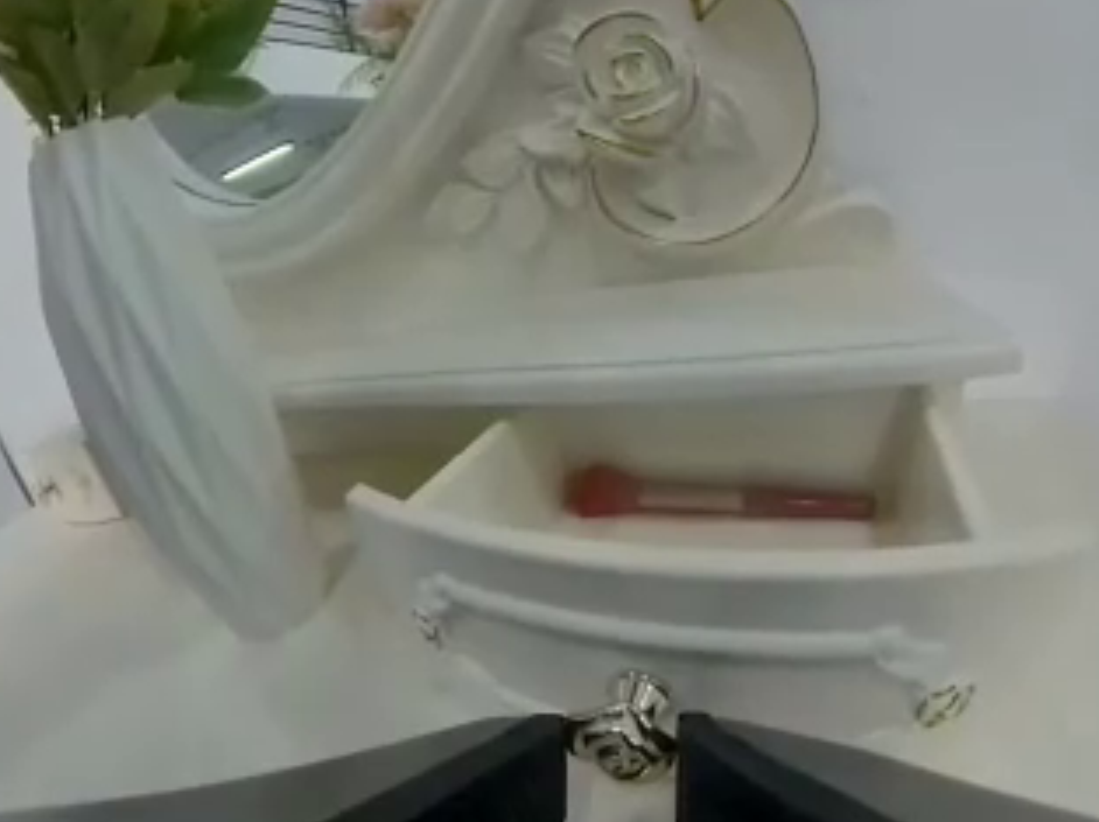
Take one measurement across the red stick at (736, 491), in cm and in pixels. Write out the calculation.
Actual size ≈ 11.6 cm
Opposite edges: (565, 491), (866, 491)
Size in the image = 866 - 565 = 301 px
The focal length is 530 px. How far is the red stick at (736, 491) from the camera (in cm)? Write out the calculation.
Distance from the camera = focal length × actual size / size in the image = 530 × 11.6 / 301 = 20.4 cm
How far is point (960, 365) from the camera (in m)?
0.135
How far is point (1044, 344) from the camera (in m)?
0.239
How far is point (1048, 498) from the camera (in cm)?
20.0
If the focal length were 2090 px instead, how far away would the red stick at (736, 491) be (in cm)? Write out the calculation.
Distance from the camera = focal length × actual size / size in the image = 2090 × 11.6 / 301 = 80.5 cm
